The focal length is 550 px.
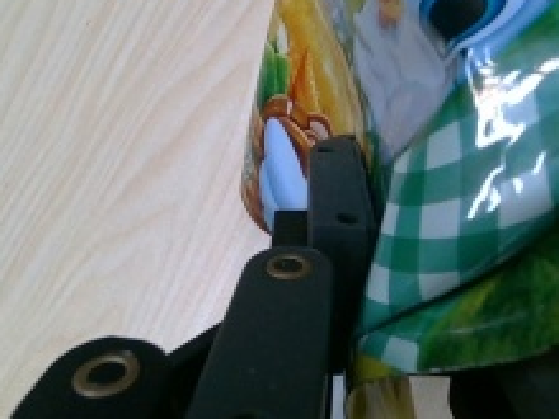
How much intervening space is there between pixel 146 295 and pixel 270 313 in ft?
0.421

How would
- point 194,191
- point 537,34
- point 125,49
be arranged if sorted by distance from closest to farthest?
1. point 537,34
2. point 194,191
3. point 125,49

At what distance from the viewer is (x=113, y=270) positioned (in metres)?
0.198

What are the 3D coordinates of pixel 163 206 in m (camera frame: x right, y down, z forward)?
(-0.040, -0.001, 0.196)

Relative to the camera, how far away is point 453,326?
0.202 feet

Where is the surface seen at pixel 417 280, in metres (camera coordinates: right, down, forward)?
(0.017, 0.009, 0.065)

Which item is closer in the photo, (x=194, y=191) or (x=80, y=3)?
(x=194, y=191)

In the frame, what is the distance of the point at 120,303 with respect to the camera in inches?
7.60

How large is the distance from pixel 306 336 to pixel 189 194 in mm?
133

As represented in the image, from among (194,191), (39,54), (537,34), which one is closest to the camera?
(537,34)

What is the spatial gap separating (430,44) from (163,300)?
145mm

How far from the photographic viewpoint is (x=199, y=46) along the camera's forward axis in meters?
0.208

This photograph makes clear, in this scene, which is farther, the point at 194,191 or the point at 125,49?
the point at 125,49

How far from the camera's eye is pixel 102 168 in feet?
0.702

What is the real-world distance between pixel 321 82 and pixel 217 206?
0.083m

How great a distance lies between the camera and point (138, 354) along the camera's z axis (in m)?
0.067

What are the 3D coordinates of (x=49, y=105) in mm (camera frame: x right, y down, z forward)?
(-96, -44, 238)

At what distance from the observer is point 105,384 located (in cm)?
6.3

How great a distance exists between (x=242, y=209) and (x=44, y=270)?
3.34 inches

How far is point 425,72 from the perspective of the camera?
0.204 feet

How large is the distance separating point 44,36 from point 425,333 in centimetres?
24.2

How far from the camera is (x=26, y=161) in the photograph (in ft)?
0.770

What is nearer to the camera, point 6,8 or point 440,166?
point 440,166
